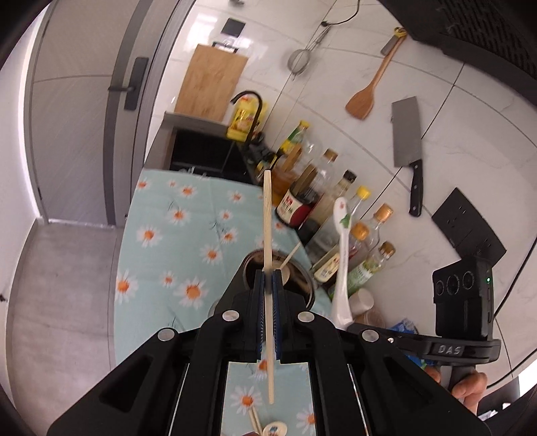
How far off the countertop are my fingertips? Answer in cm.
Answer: roughly 25.4 centimetres
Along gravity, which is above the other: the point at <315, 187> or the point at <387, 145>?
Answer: the point at <387, 145>
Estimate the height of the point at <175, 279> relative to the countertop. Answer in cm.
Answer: roughly 0.0 centimetres
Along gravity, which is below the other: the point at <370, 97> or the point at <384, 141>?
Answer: the point at <384, 141>
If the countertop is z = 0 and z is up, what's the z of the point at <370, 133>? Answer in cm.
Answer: roughly 35.8 centimetres
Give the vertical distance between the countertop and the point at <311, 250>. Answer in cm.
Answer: roughly 2.3 centimetres
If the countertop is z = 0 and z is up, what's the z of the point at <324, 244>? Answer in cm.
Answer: roughly 6.4 centimetres
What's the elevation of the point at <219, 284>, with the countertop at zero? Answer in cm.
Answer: roughly 0.0 centimetres
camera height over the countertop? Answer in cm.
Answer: roughly 35.5 centimetres
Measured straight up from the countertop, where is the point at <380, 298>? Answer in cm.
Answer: roughly 9.4 centimetres
